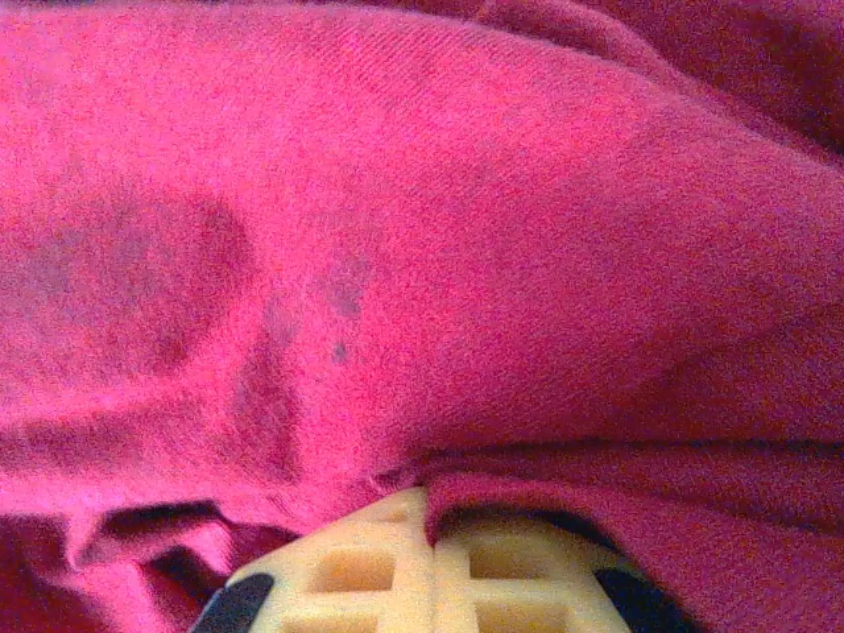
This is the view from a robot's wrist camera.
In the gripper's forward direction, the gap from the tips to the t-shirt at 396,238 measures 0.011 m.
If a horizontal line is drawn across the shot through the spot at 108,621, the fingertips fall above it.
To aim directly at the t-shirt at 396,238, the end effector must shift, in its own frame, up.
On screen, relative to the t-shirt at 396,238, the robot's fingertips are lower.
